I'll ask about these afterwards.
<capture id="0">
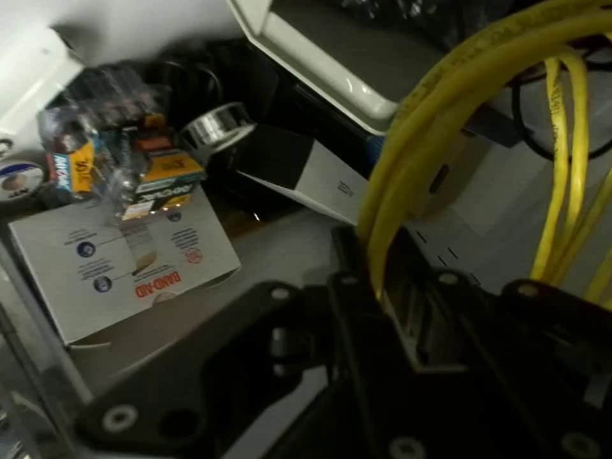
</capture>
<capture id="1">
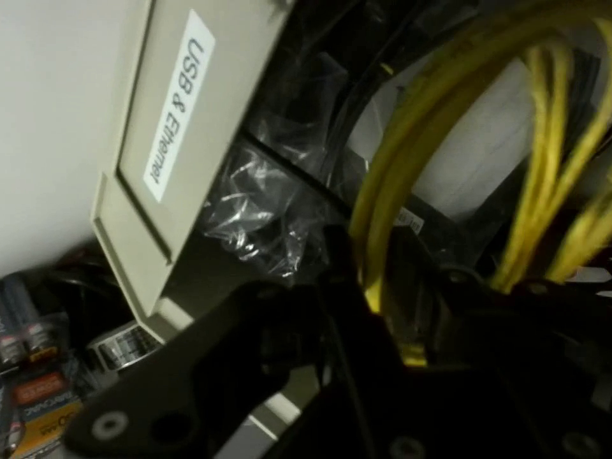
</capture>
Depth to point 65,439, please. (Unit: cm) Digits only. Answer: 7.3
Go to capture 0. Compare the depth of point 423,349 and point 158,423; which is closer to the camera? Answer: point 158,423
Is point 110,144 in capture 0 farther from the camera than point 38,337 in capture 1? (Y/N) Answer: Y
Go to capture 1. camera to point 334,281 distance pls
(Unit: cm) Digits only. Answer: 12.4
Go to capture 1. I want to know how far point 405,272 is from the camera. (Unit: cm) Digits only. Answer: 15.5
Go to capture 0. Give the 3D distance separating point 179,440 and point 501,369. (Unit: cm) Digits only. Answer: 5.9
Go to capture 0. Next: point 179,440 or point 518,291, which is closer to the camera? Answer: point 179,440
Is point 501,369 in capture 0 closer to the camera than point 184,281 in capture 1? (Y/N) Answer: Y
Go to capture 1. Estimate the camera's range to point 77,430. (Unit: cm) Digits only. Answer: 7.4
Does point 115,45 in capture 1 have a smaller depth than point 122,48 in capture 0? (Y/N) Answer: Y
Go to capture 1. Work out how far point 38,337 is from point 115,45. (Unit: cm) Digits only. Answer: 17.5
